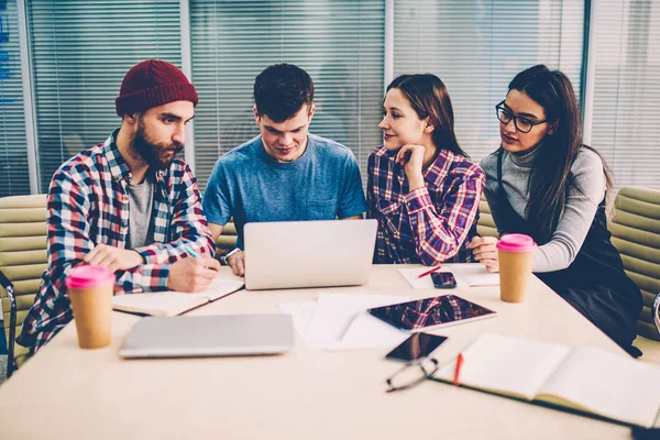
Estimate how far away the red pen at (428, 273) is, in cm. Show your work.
Edge pixels: (417, 277), (440, 266)
True span across the line of sight ~ 7.4 cm
Span in the image = sqrt((440 - 417)**2 + (277 - 266)**2) = 25 px
Focal length ~ 560 px
Depth = focal length * true span / span in the image = 560 * 7.4 / 25 = 165.8 cm
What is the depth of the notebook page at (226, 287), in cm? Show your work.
Edge pixels: (204, 294), (242, 278)
True span across the line of sight ~ 10.8 cm
Span in the image = sqrt((242 - 204)**2 + (294 - 278)**2) = 41 px
Depth = focal length * true span / span in the image = 560 * 10.8 / 41 = 147.5 cm
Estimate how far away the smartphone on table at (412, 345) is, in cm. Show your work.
Edge pixels: (385, 358), (447, 337)
True span across the line of sight ~ 12.5 cm
Span in the image = sqrt((447 - 385)**2 + (358 - 337)**2) = 65 px
Depth = focal length * true span / span in the image = 560 * 12.5 / 65 = 107.7 cm
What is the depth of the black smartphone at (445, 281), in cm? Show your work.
Edge pixels: (432, 280), (455, 280)
True span across the line of sight ~ 6.4 cm
Span in the image = 455 - 432 = 23 px
Depth = focal length * true span / span in the image = 560 * 6.4 / 23 = 155.8 cm
